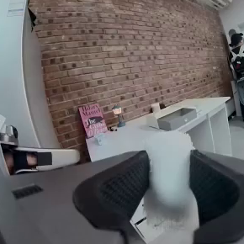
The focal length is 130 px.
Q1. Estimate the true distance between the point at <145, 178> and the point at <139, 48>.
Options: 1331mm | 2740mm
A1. 1331mm

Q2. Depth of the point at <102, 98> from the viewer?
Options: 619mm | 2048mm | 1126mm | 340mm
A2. 1126mm

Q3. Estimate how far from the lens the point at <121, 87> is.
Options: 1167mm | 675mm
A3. 1167mm

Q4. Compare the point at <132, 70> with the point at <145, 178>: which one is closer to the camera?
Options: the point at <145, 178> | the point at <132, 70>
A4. the point at <145, 178>

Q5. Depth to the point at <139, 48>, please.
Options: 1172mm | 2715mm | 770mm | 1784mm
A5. 1172mm

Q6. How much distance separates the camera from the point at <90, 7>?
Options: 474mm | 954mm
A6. 954mm

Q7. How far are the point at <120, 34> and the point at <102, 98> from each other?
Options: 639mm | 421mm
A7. 639mm

